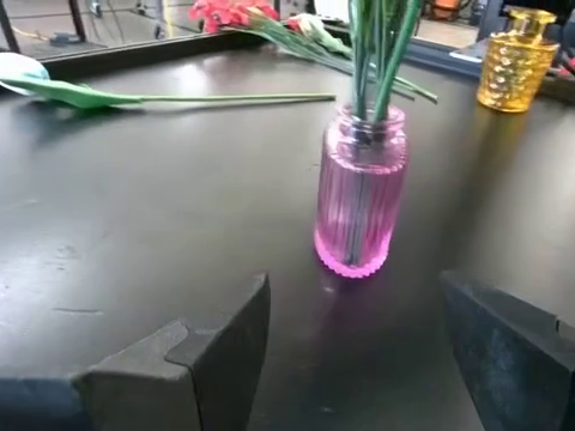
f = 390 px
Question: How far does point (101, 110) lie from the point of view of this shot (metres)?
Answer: 0.383 metres

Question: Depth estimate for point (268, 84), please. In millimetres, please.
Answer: 475 millimetres

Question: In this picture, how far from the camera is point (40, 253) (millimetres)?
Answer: 217 millimetres

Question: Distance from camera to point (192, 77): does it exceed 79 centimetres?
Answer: no

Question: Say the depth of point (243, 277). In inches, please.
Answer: 8.1 inches

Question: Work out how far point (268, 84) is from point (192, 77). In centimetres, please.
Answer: 9.4 centimetres

